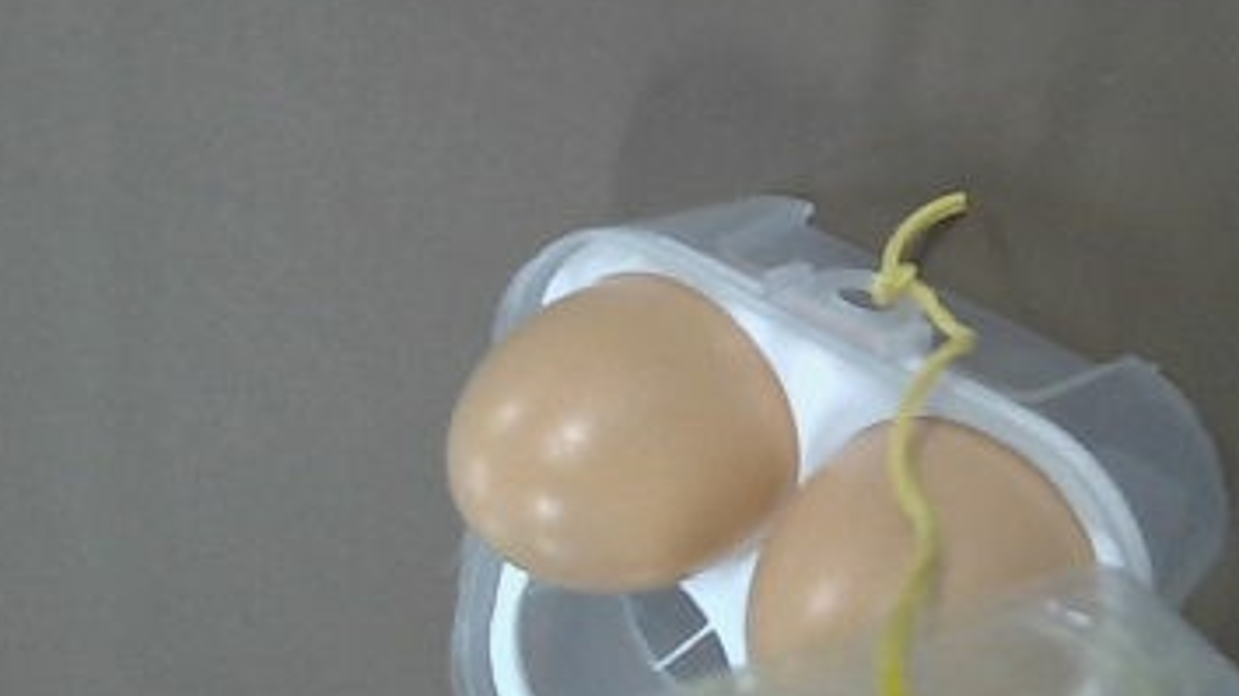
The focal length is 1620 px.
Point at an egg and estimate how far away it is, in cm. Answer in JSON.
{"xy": [621, 442], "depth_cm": 20.2}
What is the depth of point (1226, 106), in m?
0.200
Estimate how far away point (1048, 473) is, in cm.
19.3
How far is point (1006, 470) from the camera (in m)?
0.193
